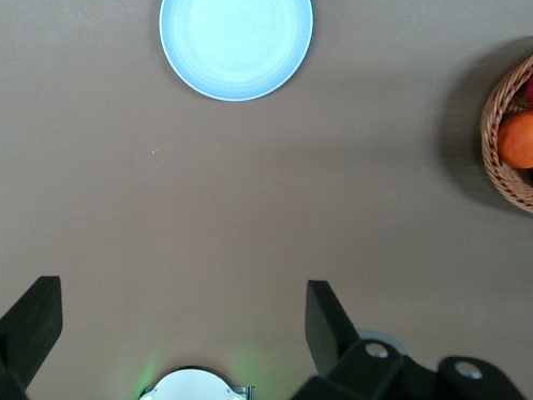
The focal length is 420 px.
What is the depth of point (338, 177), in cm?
61.5
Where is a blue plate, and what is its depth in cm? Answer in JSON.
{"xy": [235, 21], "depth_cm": 55.5}
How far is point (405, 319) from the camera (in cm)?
67.2
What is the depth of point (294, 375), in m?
0.71
